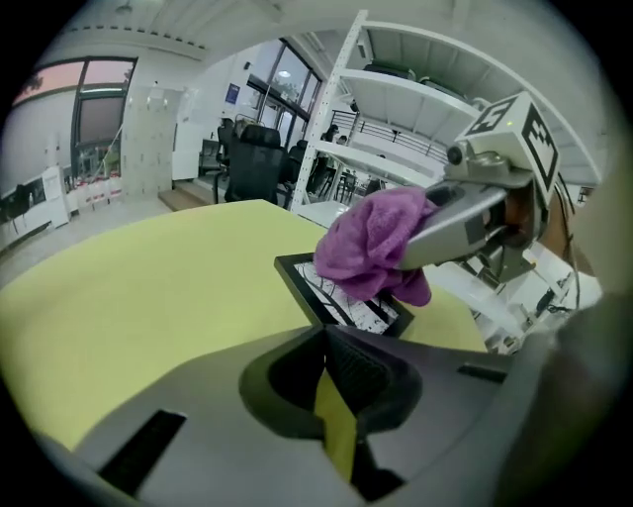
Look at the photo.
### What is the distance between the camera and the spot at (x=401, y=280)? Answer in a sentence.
The scene depth at the spot at (x=401, y=280) is 11.8 cm.

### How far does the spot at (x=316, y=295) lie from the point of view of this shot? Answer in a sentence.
The distance from the camera to the spot at (x=316, y=295) is 15.5 cm.

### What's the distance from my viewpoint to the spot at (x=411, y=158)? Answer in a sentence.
The z-distance from the camera to the spot at (x=411, y=158) is 498.6 cm.

